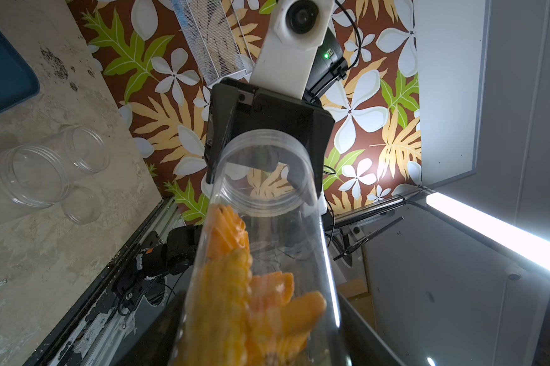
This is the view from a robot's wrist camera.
[request] Measure the gap from the fingertips to the cookies near (229, 293).
[reply] 3.5 centimetres.
